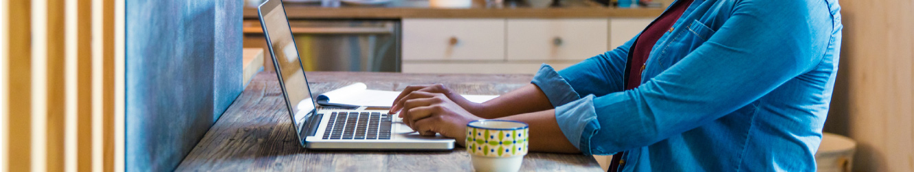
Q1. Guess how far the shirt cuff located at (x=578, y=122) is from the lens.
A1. 156 centimetres

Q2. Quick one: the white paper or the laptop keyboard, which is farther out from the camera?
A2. the white paper

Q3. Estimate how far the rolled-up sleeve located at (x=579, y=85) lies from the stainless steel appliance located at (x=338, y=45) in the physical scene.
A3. 215 centimetres

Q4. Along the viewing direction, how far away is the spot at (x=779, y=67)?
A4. 150 centimetres

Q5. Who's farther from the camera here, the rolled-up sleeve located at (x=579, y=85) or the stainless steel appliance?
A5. the stainless steel appliance

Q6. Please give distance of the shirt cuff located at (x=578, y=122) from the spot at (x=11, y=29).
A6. 77 centimetres

